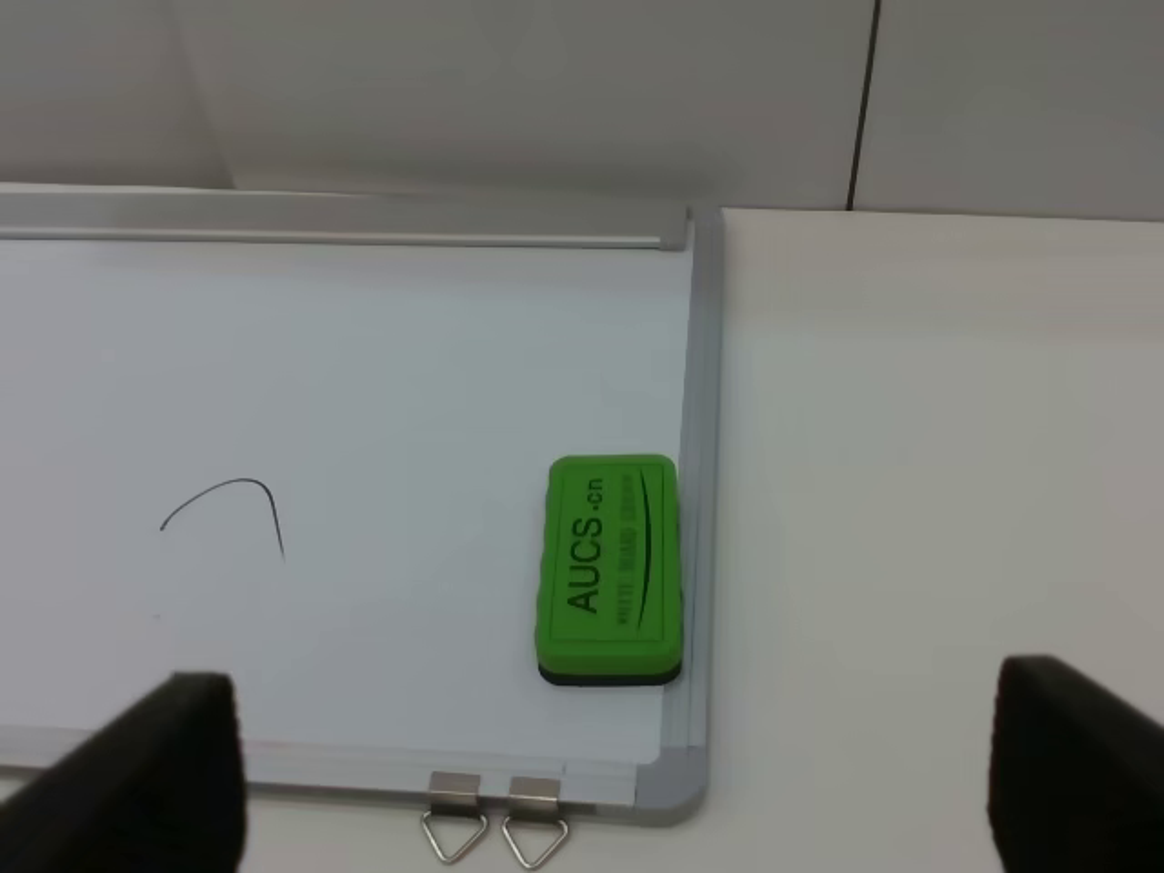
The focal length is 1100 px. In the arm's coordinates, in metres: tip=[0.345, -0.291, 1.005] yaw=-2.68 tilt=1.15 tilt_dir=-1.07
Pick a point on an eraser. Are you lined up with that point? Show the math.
Eraser: at (613, 570)
Spot straight below the gripper: below the picture
Error right in the picture ≈ -0.001 m
Error up in the picture ≈ 0.218 m
Picture right, in the arm's axes = (cos(yaw), sin(yaw)) = (cos(-2.68), sin(-2.68)) = (-0.895, -0.445)
Picture up, in the arm's axes = (-sin(yaw), cos(yaw)) = (0.445, -0.895)
Move = error right × picture right + error up × picture up = -0.001 × (-0.895, -0.445) + 0.218 × (0.445, -0.895) = (0.098, -0.195) m
New position = tip + move = (0.345, -0.291) + (0.098, -0.195) = (0.443, -0.486) m
Distance to move = √(0.098² + (-0.195)²) = 0.218 m
Lined up (within 0.02 m)? 0.218 ≥ 0.02, so no
